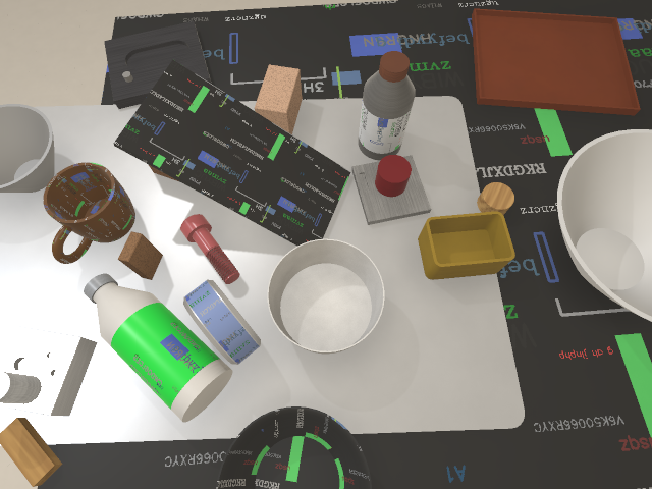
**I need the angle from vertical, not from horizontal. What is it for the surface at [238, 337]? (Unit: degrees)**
42 degrees

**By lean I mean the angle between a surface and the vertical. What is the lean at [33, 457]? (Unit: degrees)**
90 degrees

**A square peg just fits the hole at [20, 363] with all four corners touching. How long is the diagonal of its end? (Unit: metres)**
0.013 m

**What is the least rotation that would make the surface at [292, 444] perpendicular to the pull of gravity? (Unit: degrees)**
0 degrees

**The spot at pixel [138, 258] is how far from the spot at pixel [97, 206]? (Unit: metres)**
0.126 m

